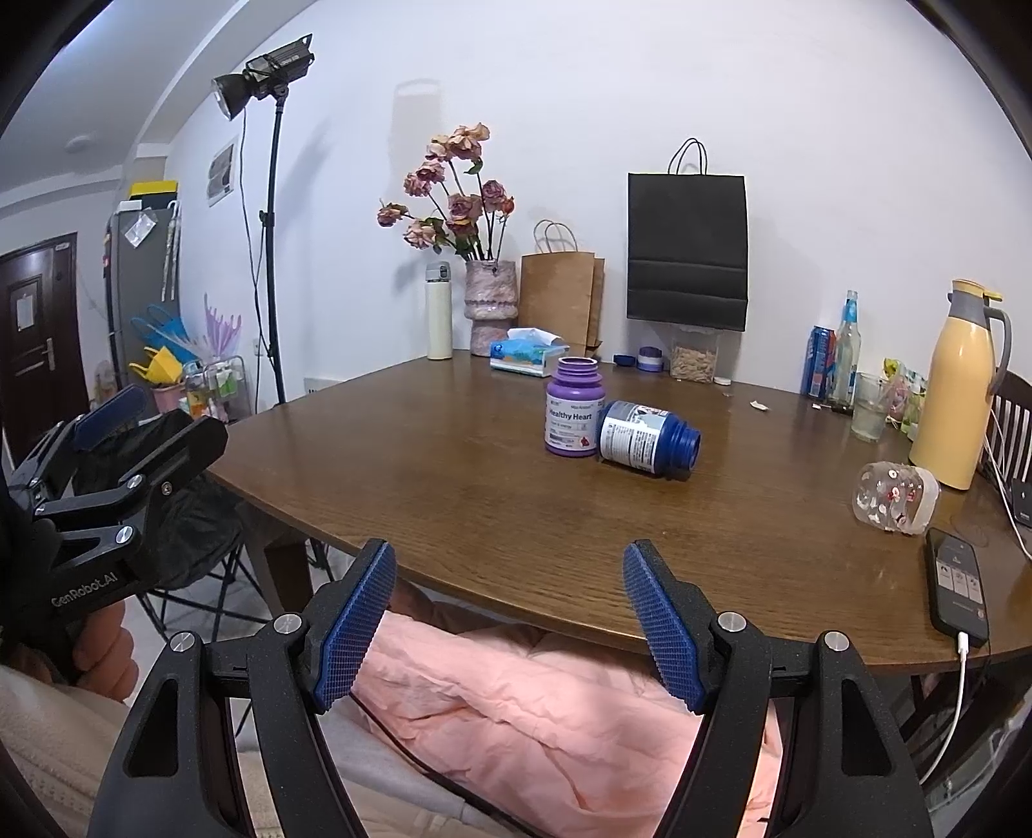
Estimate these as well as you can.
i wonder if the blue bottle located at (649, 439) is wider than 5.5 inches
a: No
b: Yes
a: No
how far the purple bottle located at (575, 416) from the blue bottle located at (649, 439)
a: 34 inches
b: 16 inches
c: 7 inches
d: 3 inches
d: 3 inches
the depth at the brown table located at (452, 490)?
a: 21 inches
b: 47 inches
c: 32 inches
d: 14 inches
d: 14 inches
